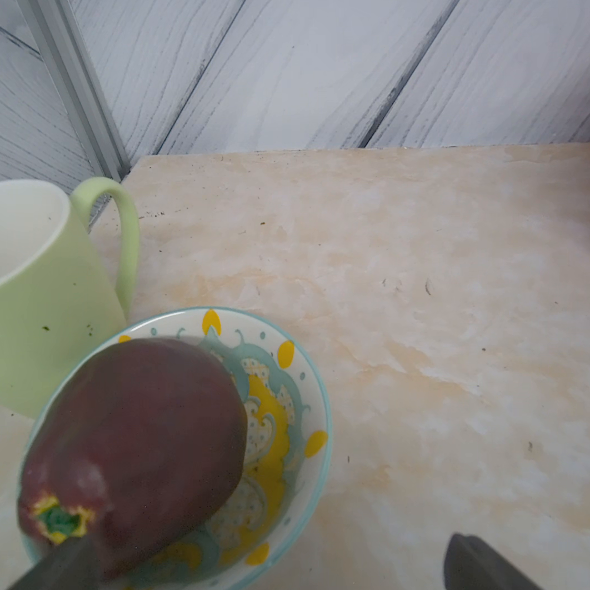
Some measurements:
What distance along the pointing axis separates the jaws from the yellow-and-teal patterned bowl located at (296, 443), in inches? 2.1 in.
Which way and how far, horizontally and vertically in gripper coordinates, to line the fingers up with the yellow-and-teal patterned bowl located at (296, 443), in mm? Right 18 mm, then down 22 mm.
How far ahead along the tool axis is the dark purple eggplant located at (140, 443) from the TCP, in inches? 0.8 in.
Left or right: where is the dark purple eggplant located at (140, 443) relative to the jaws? Left.
